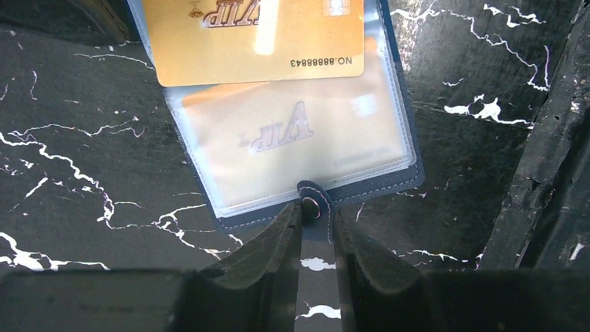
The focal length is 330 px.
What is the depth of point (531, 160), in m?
0.175
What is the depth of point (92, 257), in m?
0.183
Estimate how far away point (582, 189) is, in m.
0.174
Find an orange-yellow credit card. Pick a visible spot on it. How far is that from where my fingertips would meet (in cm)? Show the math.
Where the fingertips would meet: at (315, 212), depth ≈ 14.9 cm
Orange-yellow credit card: at (244, 32), depth ≈ 12.7 cm
Ahead = object depth − fingertip depth = 12.7 − 14.9 = -2.2 cm
Right of the fingertips ≈ -2.7 cm
Down from the fingertips ≈ -7.1 cm
Total distance = √(ahead² + right² + down²) = √((-2.2)² + (-2.7)² + (-7.1)²) = 7.9 cm
